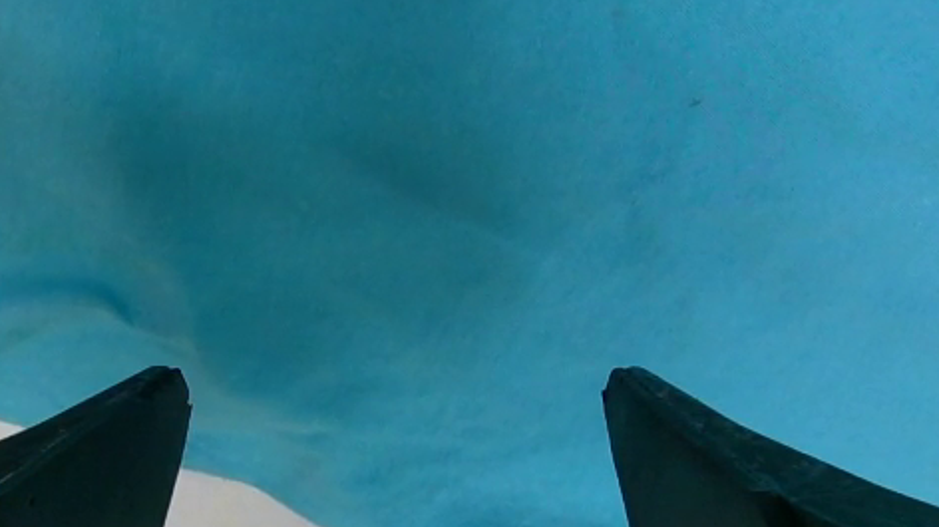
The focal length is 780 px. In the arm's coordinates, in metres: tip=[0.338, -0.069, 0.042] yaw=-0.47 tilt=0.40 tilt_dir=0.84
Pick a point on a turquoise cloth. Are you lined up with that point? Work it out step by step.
Turquoise cloth: pixel (394, 122)
Going straight down, the gripper lands at: (384, 306)
Gap right in the picture ≈ 0.003 m
Gap up in the picture ≈ 0.042 m
Picture right, in the arm's axes = (cos(yaw), sin(yaw)) = (cos(-0.47), sin(-0.47)) = (0.892, -0.453)
Picture up, in the arm's axes = (-sin(yaw), cos(yaw)) = (0.453, 0.892)
Move = gap right × picture right + gap up × picture up = 0.003 × (0.892, -0.453) + 0.042 × (0.453, 0.892) = (0.022, 0.036) m
New position = tip + move = (0.338, -0.069) + (0.022, 0.036) = (0.360, -0.033) m
Distance to move = √(0.022² + 0.036²) = 0.042 m
Lined up (within 0.02 m)? 0.042 ≥ 0.02, so no
